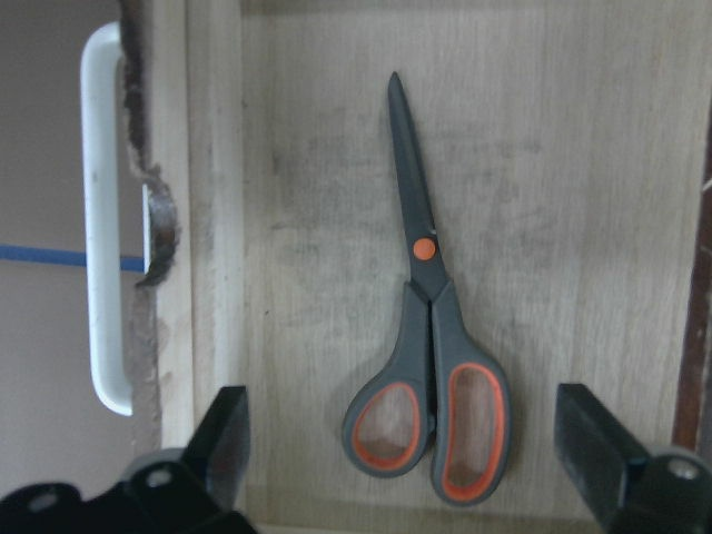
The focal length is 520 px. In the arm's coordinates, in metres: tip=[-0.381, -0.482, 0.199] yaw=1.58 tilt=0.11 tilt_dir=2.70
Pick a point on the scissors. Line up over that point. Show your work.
Scissors: at (438, 384)
Going straight down, the gripper lands at: (385, 327)
Error right in the picture ≈ 0.023 m
Error up in the picture ≈ -0.023 m
Picture right, in the arm's axes = (cos(yaw), sin(yaw)) = (cos(1.58), sin(1.58)) = (-0.009, 1.000)
Picture up, in the arm's axes = (-sin(yaw), cos(yaw)) = (-1.000, -0.009)
Move = error right * picture right + error up * picture up = 0.023 * (-0.009, 1.000) + (-0.023) * (-1.000, -0.009) = (0.023, 0.023) m
Goal = tip + move = (-0.381, -0.482) + (0.023, 0.023) = (-0.358, -0.459) m
Length of the move = sqrt(0.023^2 + 0.023^2) = 0.033 m
Lined up already (within 0.02 m)? 0.033 >= 0.02, so no
